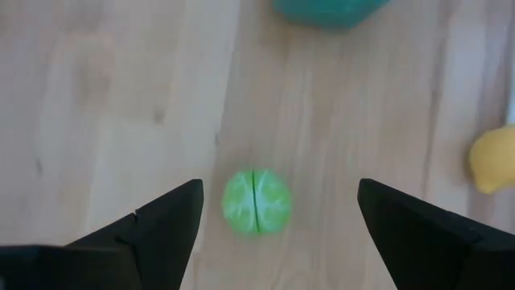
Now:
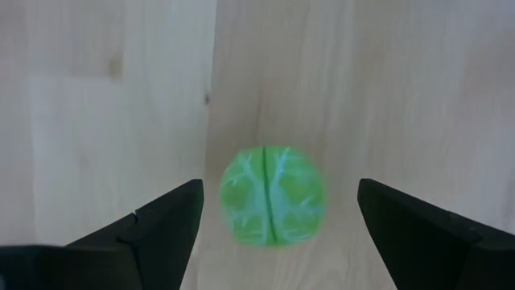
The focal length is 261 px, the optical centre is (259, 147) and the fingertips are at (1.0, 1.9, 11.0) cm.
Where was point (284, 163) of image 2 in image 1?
[265, 177]
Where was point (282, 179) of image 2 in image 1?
[263, 187]
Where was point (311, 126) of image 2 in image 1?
[284, 161]
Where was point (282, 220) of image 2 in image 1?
[263, 213]
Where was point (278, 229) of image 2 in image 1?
[260, 219]
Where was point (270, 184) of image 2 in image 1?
[256, 190]
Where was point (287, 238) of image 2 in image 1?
[266, 227]
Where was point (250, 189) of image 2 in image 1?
[244, 192]
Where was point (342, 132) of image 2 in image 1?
[304, 165]
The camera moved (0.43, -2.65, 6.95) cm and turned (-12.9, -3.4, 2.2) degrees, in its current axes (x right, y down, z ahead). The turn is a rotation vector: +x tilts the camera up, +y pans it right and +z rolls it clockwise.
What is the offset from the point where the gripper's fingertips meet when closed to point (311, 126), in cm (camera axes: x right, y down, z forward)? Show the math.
In image 1: (284, 161)
Lens distortion: small
Corrected for the turn = (284, 161) rotated by (12.9, 3.4, -2.2) degrees = (300, 100)
Parallax in y = 100 - 126 = -26 px
Pixels from centre = 100 - 147 = -47 px
Depth = (focal length * move down - pixels from centre * move ahead) / parallax = (261 * (-2.65) - (-47) * 6.95) / (-26) = (-691.65 - (-326.65)) / (-26) = -365 / (-26) = 14.0 cm
Right of the camera = (x - centre x) * depth / focal length = (311 - 259) * 14.0 / 261 = 2.8 cm
Down from the camera = (y - centre y) * depth / focal length = (126 - 147) * 14.0 / 261 = -1.1 cm
From the fingertips = (right, down, depth) - fingertips = (2.8, -1.1, 14.0) - (1.0, 1.9, 11.0) = (1.8, -3.0, 3.0) cm
Is that point where the fingertips would close? no
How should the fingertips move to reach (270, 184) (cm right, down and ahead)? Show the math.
In image 1: (256, 190)
Lens distortion: small
Corrected for the turn = (256, 190) rotated by (12.9, 3.4, -2.2) degrees = (272, 131)
Parallax in y = 131 - 184 = -53 px
Pixels from centre = 131 - 147 = -16 px
Depth = (focal length * move down - pixels from centre * move ahead) / parallax = (261 * (-2.65) - (-16) * 6.95) / (-53) = (-691.65 - (-111.2)) / (-53) = -580.45 / (-53) = 11.0 cm
Right of the camera = (x - centre x) * depth / focal length = (270 - 259) * 11.0 / 261 = 0.5 cm
Down from the camera = (y - centre y) * depth / focal length = (184 - 147) * 11.0 / 261 = 1.6 cm
From the fingertips = (right, down, depth) - fingertips = (0.5, 1.6, 11.0) - (1.0, 1.9, 11.0) = (-0.5, -0.3, 0.0) cm
Is that point where the fingertips would close? yes
